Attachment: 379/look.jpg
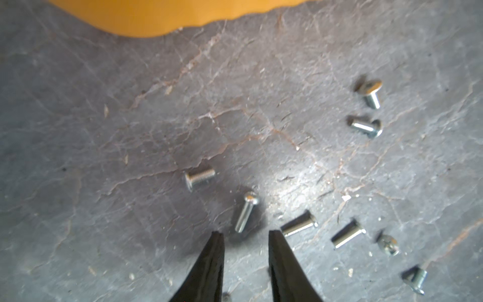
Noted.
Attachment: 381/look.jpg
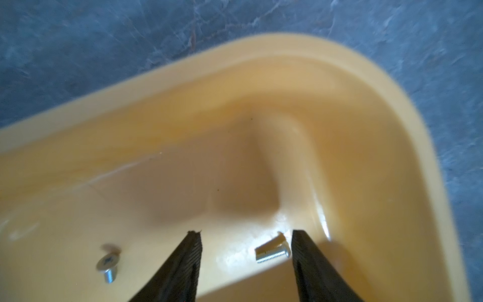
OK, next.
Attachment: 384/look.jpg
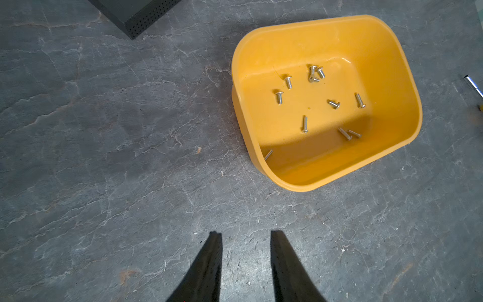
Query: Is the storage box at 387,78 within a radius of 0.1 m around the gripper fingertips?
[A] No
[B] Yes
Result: [A] No
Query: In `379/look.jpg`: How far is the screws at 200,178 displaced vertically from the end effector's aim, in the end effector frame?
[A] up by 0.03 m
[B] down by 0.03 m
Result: [A] up by 0.03 m
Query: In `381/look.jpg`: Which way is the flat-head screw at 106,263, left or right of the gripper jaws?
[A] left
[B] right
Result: [A] left
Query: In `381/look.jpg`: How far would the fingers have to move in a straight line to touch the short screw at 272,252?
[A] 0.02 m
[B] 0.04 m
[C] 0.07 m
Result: [B] 0.04 m
